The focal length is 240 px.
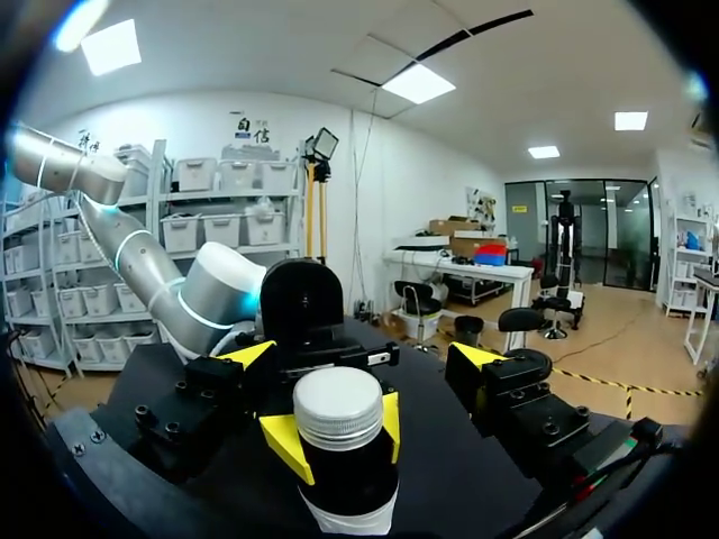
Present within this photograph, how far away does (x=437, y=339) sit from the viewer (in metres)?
2.121

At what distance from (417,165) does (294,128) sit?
1.707 metres

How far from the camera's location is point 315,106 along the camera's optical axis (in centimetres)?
215.3

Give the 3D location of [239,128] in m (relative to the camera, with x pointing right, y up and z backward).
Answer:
(-1.209, 1.320, -1.782)

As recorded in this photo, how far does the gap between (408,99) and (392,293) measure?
2306mm

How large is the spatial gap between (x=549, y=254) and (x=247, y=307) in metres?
5.442

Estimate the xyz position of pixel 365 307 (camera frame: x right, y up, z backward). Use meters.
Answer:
(0.009, -0.483, -2.696)

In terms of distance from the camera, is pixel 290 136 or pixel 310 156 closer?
pixel 310 156

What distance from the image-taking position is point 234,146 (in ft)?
5.868

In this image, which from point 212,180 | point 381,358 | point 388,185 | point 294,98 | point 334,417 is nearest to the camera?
point 334,417

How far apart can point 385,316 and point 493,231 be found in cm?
343.3

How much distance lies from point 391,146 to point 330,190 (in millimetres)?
1067

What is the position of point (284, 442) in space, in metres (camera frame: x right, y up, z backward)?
(-0.037, -0.083, -0.083)

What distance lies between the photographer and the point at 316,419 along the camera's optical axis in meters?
0.075

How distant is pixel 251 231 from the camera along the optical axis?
59.39 inches

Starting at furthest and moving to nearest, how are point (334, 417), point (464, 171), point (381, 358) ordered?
point (464, 171), point (381, 358), point (334, 417)

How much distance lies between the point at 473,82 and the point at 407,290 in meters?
2.150

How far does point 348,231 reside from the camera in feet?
8.282

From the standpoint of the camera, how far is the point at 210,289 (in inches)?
9.96

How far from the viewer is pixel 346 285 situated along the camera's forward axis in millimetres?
2580

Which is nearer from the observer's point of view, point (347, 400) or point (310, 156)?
point (347, 400)

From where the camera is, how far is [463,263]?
6.271ft

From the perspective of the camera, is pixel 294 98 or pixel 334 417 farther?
pixel 294 98
